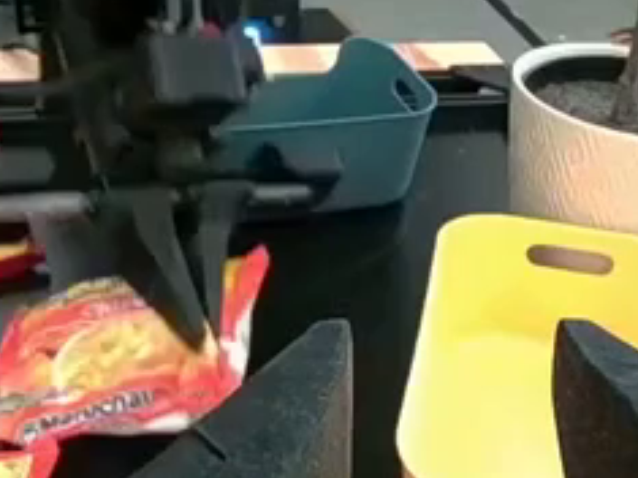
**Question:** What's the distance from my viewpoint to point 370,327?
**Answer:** 51.6 centimetres

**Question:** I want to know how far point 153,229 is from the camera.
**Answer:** 41.4 centimetres

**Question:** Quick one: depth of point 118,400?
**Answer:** 42.9 centimetres

